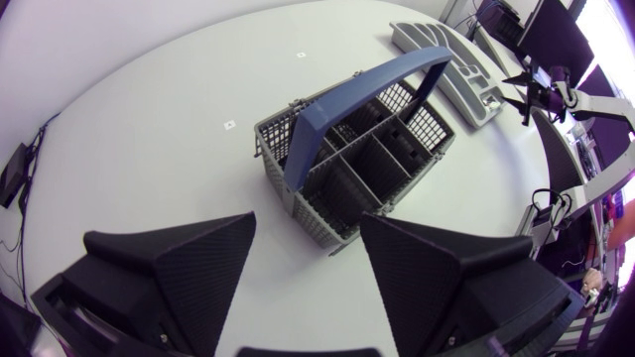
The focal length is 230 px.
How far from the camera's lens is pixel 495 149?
41.7 centimetres

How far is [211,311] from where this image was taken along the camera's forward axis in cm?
6.5

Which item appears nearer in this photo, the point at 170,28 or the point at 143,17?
the point at 143,17

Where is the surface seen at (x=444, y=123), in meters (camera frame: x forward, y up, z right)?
(0.265, 0.053, 0.188)

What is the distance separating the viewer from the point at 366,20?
586 mm

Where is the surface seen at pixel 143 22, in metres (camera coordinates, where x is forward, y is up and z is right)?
(0.377, 0.360, -0.424)

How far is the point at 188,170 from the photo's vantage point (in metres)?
0.321

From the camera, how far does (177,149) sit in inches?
13.19

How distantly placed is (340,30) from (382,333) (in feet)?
2.209

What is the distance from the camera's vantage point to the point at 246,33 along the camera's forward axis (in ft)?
1.613

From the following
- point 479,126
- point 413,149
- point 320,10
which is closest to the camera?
point 413,149

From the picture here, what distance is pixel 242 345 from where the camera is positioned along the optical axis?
21.8 centimetres

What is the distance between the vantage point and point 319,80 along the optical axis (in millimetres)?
432

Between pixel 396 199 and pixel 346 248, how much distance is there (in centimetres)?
12.4

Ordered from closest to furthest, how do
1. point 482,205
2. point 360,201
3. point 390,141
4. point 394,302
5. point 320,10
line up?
point 394,302, point 360,201, point 390,141, point 482,205, point 320,10

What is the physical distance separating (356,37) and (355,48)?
0.190 ft

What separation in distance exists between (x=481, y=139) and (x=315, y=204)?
1.439ft

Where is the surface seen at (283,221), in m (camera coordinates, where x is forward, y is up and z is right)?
(0.304, -0.083, -0.034)

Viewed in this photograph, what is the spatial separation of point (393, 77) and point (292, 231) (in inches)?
9.25

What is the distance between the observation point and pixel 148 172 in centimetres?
31.1

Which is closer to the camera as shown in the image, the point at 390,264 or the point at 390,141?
the point at 390,264

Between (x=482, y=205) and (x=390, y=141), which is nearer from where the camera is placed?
(x=390, y=141)

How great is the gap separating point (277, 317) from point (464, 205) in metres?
0.369
